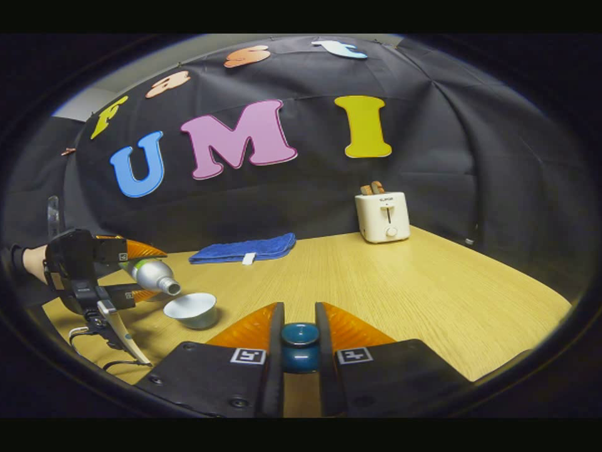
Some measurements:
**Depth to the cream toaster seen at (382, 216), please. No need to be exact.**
48 cm.

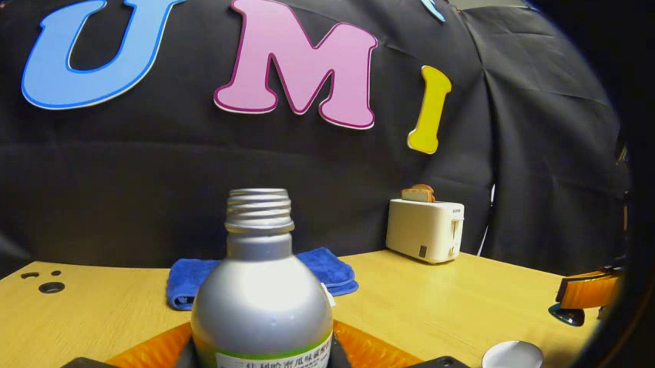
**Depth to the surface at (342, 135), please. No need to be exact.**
53 cm.

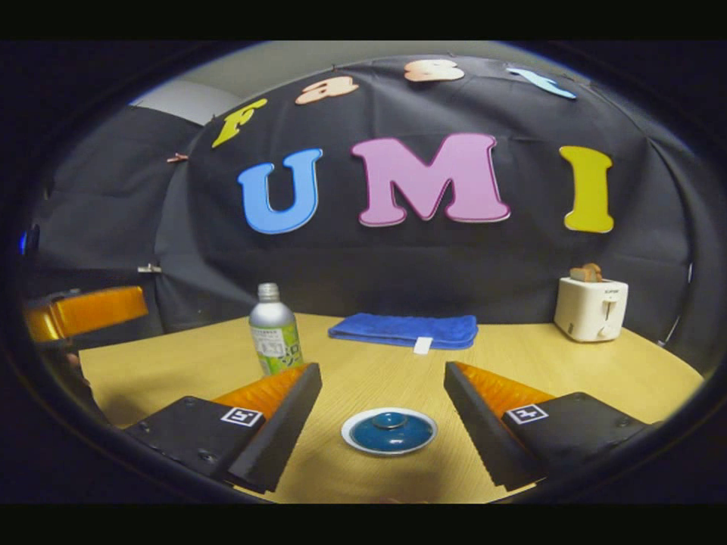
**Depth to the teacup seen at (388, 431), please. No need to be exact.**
17 cm.

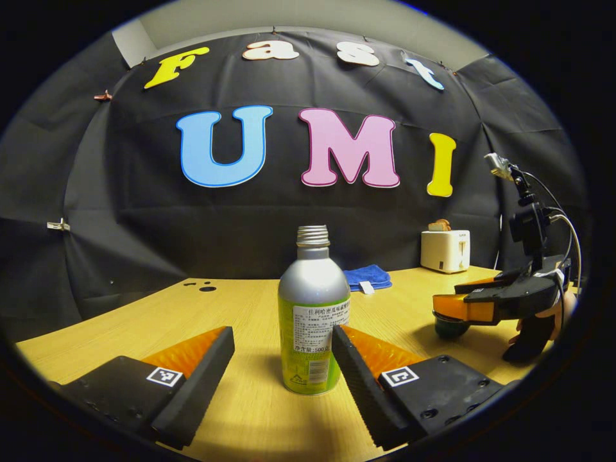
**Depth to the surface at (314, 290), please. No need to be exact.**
14 cm.

